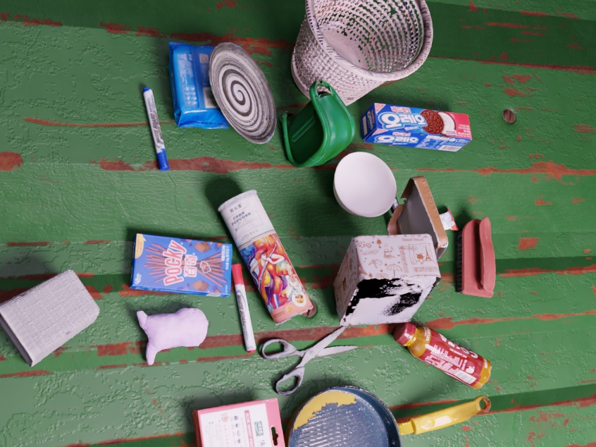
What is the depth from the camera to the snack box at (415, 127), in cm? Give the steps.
Edges: (360, 121), (471, 134)
Actual size across the line of sight: about 21.1 cm
Size in pixels = sqrt((471 - 360)^2 + (134 - 121)^2) = 112 px
Focal length: about 650 px
Distance = focal length * actual size / size in pixels = 650 * 21.1 / 112 = 122.5 cm
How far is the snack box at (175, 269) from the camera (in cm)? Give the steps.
Edges: (133, 261), (231, 270)
Actual size across the line of sight: about 15.5 cm
Size in pixels = sqrt((231 - 133)^2 + (270 - 261)^2) = 98 px
Distance = focal length * actual size / size in pixels = 650 * 15.5 / 98 = 102.8 cm
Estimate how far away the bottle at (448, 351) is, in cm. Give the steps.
Edges: (395, 328), (489, 379)
Actual size across the line of sight: about 18.5 cm
Size in pixels = sqrt((489 - 395)^2 + (379 - 328)^2) = 107 px
Distance = focal length * actual size / size in pixels = 650 * 18.5 / 107 = 112.4 cm
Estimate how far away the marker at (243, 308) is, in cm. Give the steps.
Edges: (235, 263), (251, 352)
Actual size across the line of sight: about 14.6 cm
Size in pixels = sqrt((251 - 235)^2 + (352 - 263)^2) = 90 px
Distance = focal length * actual size / size in pixels = 650 * 14.6 / 90 = 105.4 cm
